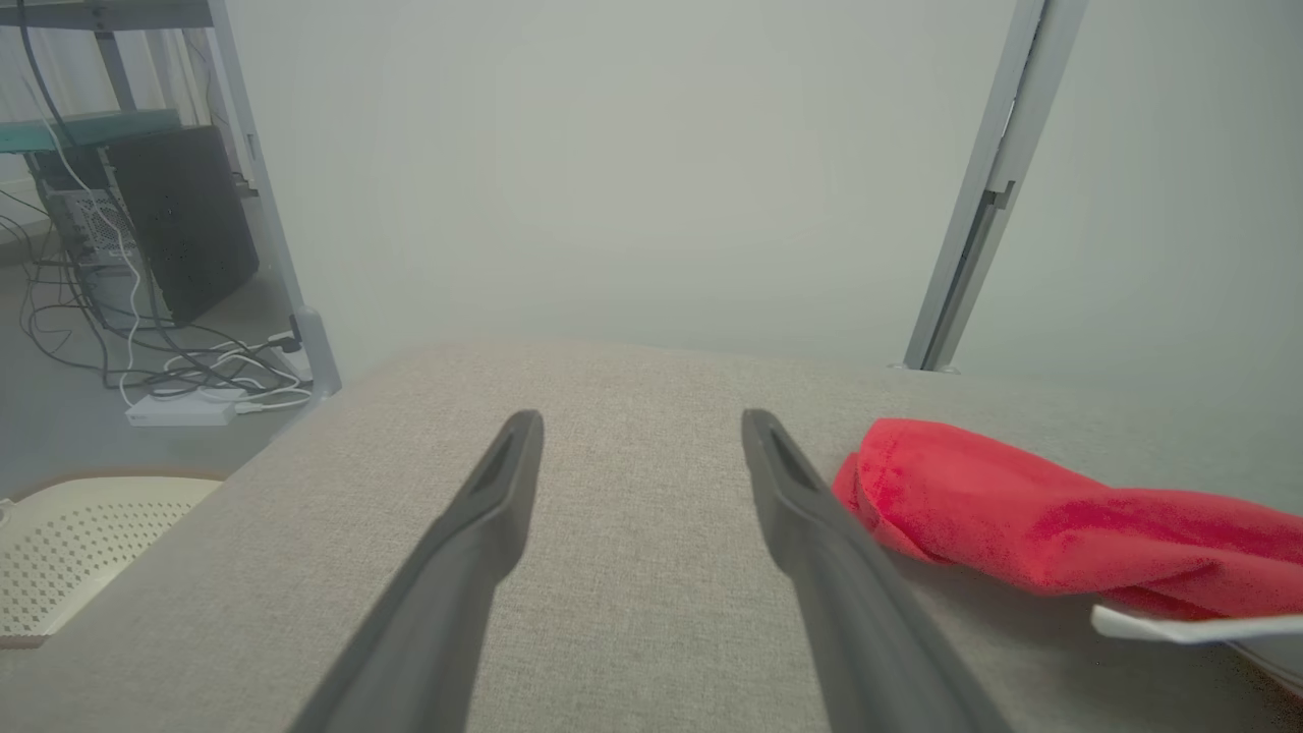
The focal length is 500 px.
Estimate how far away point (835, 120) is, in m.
0.596
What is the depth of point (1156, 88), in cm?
52.8
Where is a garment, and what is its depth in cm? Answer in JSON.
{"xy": [961, 500], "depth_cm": 22.6}
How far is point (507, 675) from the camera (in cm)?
19.4
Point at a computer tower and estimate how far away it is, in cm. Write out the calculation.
Pixel: (160, 171)
Edges: (121, 139), (177, 320)
Size in the image = √((177 - 121)² + (320 - 139)²) = 189 px
Actual size ≈ 45.1 cm
Depth = focal length × actual size / size in the image = 500 × 45.1 / 189 = 119.3 cm
